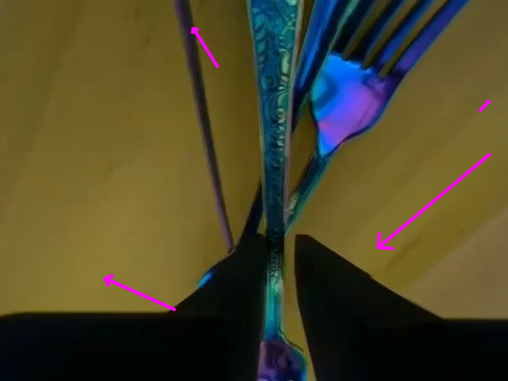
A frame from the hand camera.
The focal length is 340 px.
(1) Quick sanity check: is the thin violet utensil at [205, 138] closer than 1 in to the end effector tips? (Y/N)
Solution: N
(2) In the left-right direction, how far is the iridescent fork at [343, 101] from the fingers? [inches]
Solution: Should be 0.6 in right.
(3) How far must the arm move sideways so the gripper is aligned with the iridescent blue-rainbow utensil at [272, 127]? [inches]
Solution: 0.2 in left, roughly.
